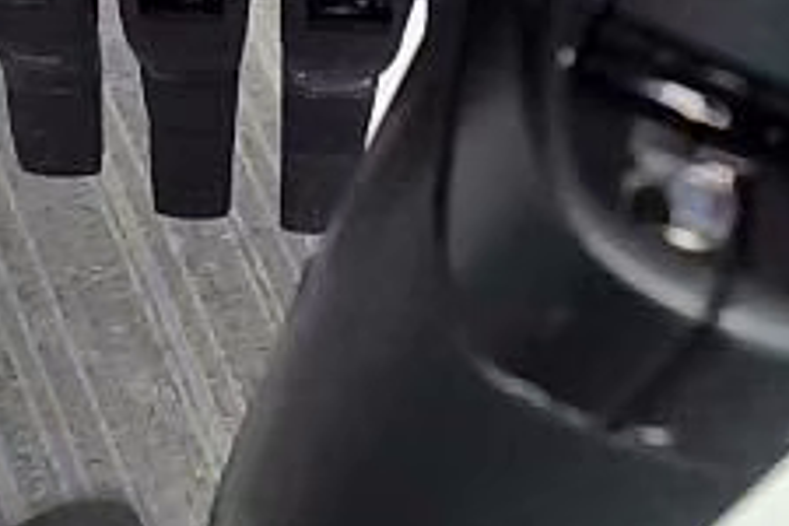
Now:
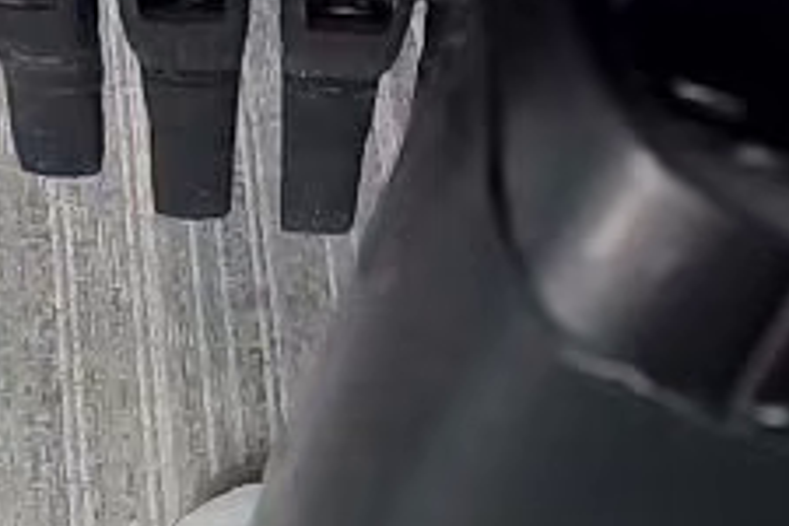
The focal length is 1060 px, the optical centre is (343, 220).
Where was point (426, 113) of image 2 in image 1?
on the gripper
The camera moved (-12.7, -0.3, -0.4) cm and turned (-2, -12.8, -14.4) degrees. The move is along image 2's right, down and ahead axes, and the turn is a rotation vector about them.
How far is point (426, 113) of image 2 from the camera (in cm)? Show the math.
In image 1: it moves with the camera, so can't triangulate
Estimated depth ≈ 6.5 cm
